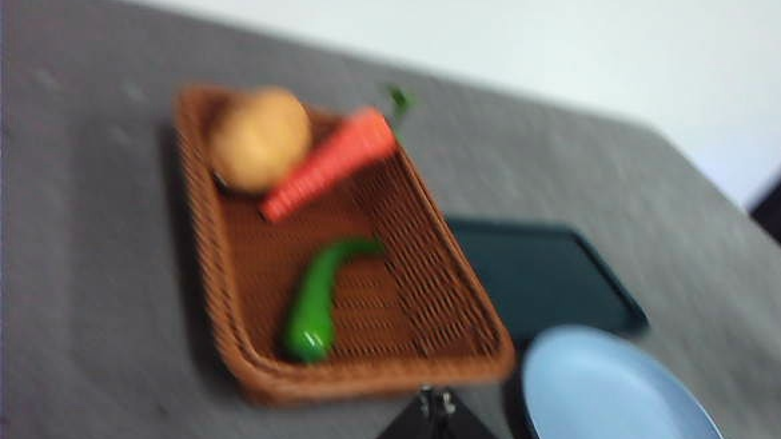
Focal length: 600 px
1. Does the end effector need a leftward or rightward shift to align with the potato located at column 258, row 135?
Confirmed: left.
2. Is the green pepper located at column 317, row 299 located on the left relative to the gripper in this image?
yes
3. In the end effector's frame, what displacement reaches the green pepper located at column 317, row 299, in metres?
In gripper coordinates, the offset from the fingertips to the green pepper located at column 317, row 299 is 0.079 metres to the left, 0.075 metres down and 0.252 metres forward.
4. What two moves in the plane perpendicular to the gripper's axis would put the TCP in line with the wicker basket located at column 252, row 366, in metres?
The gripper should go 0.095 metres to the left and 0.076 metres down.
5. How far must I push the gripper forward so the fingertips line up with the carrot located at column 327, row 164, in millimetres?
Close to 386 millimetres.
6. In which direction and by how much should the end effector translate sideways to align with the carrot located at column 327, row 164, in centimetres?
Looks like 9.0 centimetres to the left.
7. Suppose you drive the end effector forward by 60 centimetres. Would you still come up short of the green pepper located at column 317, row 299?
no
